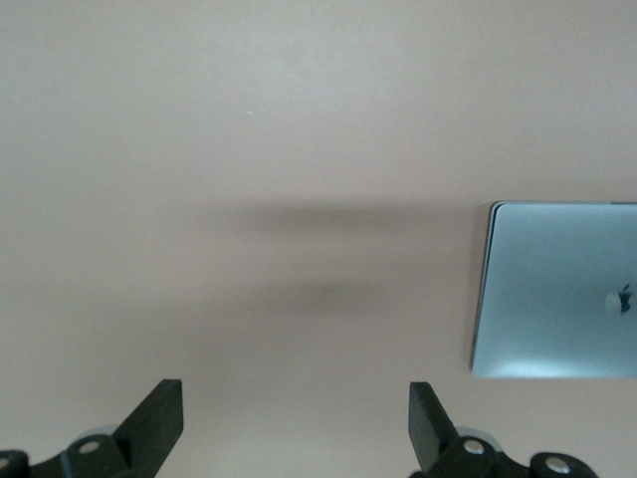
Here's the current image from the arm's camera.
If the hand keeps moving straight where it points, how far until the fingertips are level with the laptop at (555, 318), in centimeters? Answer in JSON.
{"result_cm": 26.8}
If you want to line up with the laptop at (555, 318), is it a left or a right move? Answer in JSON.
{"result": "right"}
